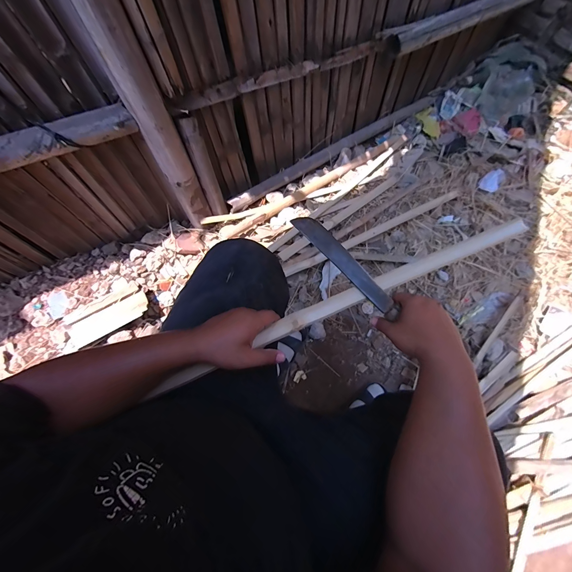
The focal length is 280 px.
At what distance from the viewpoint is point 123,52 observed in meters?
0.505

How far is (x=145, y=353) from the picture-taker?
373mm

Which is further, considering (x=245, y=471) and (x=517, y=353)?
(x=517, y=353)

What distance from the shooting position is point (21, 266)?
81.3cm

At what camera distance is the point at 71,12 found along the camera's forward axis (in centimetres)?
45.1

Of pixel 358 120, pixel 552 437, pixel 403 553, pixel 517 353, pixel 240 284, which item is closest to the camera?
pixel 403 553

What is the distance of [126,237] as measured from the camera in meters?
0.881

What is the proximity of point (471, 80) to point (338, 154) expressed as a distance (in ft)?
2.188

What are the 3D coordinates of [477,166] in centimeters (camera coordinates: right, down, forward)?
(69.4, -43.4, 102.8)

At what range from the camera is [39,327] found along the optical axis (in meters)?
0.790

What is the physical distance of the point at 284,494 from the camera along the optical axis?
352 mm

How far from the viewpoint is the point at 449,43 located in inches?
39.89

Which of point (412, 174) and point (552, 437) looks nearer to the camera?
point (552, 437)

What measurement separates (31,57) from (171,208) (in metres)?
0.441

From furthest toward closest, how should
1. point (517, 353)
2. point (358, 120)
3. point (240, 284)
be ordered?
point (358, 120) > point (517, 353) > point (240, 284)

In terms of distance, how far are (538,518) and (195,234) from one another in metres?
1.147

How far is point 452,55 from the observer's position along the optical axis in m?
1.078

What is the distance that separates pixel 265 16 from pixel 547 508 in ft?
4.226

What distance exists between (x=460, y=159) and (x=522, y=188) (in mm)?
228

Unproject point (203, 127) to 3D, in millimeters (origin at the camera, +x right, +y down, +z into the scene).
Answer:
(-210, -405, 725)

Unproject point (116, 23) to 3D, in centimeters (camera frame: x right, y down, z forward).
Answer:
(-28.1, -43.5, 47.1)

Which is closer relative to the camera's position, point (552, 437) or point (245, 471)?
point (245, 471)

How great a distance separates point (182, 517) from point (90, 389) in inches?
7.53
